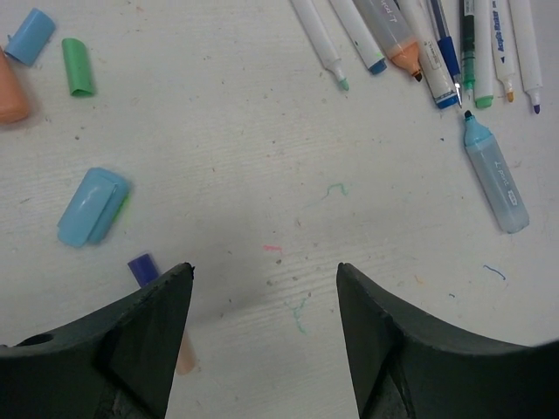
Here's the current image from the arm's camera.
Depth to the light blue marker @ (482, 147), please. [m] 0.257m
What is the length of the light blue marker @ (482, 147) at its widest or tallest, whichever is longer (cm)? 10.2cm
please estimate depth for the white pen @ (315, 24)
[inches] 9.0in
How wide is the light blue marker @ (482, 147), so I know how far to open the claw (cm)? 2.2cm
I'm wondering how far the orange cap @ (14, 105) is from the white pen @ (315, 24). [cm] 18.6cm
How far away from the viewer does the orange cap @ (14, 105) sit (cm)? 17.8cm
